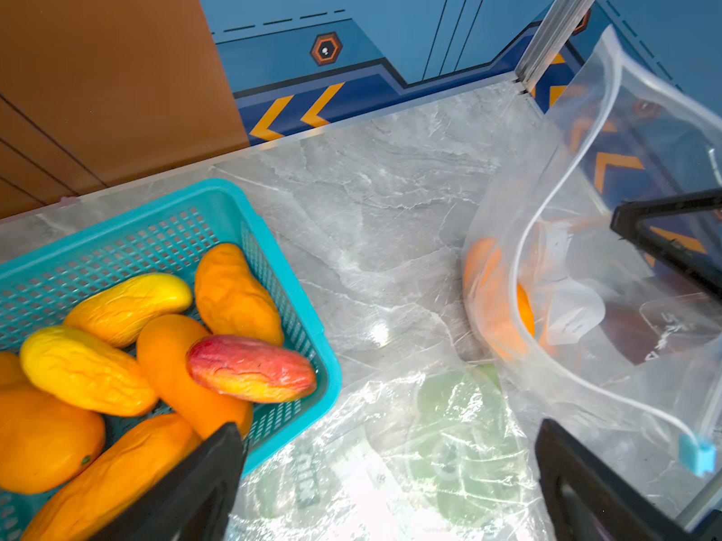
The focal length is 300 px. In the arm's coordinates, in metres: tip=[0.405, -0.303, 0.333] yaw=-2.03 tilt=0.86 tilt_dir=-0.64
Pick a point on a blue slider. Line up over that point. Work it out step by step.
Blue slider: pixel (697, 456)
Spot straight below the gripper: (342, 404)
Offset right in the picture ≈ 0.150 m
Offset up in the picture ≈ -0.014 m
Picture right, in the arm's axes = (cos(yaw), sin(yaw)) = (cos(-2.03), sin(-2.03)) = (-0.443, -0.896)
Picture up, in the arm's axes = (-sin(yaw), cos(yaw)) = (0.896, -0.443)
Move = offset right × picture right + offset up × picture up = 0.150 × (-0.443, -0.896) + (-0.014) × (0.896, -0.443) = (-0.079, -0.128) m
New position = tip + move = (0.405, -0.303) + (-0.079, -0.128) = (0.326, -0.431) m
Distance to move = √((-0.079)² + (-0.128)²) = 0.150 m
Lined up already (within 0.02 m)? 0.150 ≥ 0.02, so no
